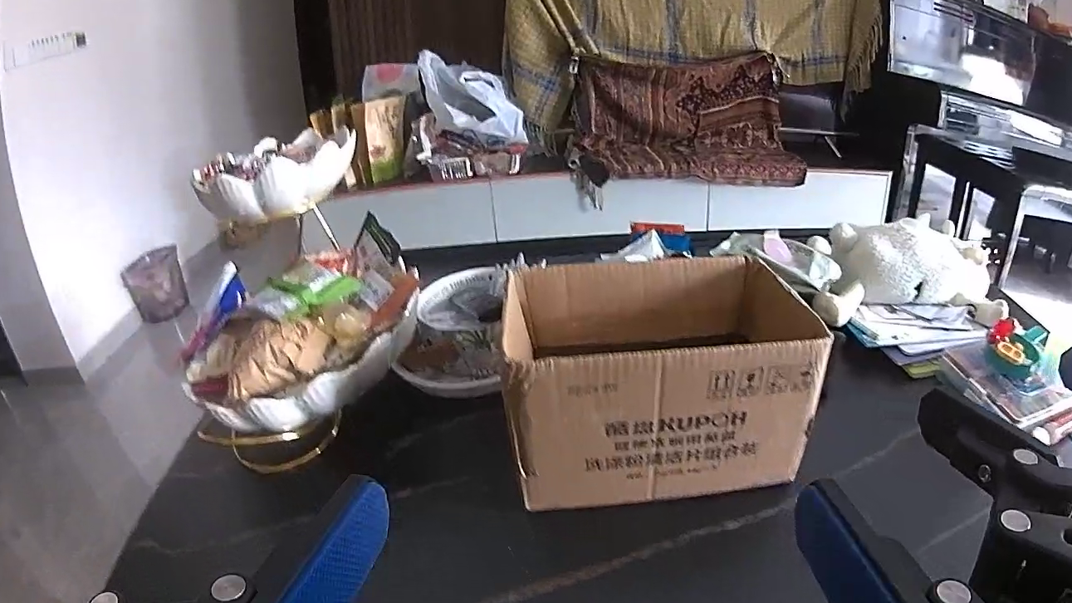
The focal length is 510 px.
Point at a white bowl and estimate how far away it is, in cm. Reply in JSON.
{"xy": [286, 188], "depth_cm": 42.3}
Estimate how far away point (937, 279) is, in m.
0.572
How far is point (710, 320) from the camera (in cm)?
47.2
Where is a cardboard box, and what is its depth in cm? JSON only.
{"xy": [677, 375], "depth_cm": 33.9}
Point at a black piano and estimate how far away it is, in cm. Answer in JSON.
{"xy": [986, 98], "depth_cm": 116.5}
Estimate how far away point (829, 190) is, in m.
1.479
